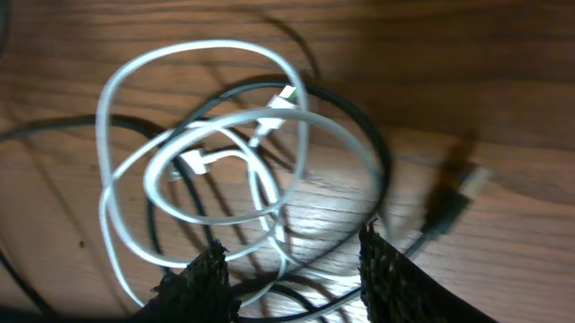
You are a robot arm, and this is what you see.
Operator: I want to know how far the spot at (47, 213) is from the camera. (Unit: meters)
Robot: 0.213 meters.
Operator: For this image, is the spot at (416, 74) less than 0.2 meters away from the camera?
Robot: Yes.
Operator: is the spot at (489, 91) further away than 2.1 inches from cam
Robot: Yes.
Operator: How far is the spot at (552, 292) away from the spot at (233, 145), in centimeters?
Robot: 15.6 centimeters.
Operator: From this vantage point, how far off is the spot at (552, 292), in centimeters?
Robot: 12.1 centimeters.
